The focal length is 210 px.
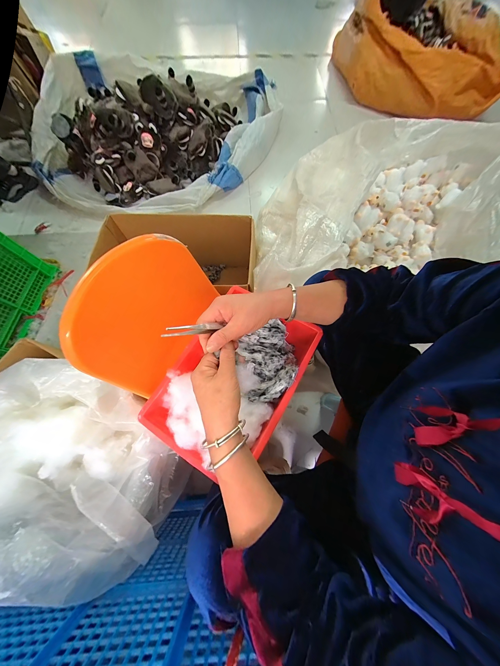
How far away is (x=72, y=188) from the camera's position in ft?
3.520

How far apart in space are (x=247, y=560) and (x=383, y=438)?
0.235 m

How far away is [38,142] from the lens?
1.061 meters

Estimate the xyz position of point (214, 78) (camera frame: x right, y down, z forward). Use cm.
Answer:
(-19.4, -140.7, 117.3)

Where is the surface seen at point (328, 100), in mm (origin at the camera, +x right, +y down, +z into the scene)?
(506, -1501, 1369)

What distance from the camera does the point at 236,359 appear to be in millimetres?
319

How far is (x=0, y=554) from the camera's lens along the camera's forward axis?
310 mm

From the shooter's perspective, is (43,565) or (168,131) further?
(168,131)

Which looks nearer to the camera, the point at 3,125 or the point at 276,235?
the point at 276,235

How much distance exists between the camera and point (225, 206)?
1.140 meters

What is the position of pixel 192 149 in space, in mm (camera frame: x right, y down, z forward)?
(-305, -970, 1119)

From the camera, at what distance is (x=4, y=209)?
1.083m

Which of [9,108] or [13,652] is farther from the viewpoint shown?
[9,108]

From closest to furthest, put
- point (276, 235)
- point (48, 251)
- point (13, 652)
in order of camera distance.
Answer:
point (13, 652) → point (276, 235) → point (48, 251)

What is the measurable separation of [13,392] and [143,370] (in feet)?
1.064

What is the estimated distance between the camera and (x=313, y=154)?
899mm

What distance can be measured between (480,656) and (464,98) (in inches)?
84.83

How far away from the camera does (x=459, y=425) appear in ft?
0.717

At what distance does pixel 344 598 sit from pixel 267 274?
0.566 metres

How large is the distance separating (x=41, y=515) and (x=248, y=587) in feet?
1.282

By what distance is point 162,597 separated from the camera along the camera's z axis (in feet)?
1.182

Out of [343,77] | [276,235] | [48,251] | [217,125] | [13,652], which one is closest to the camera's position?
[13,652]

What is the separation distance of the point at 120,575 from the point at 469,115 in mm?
2605
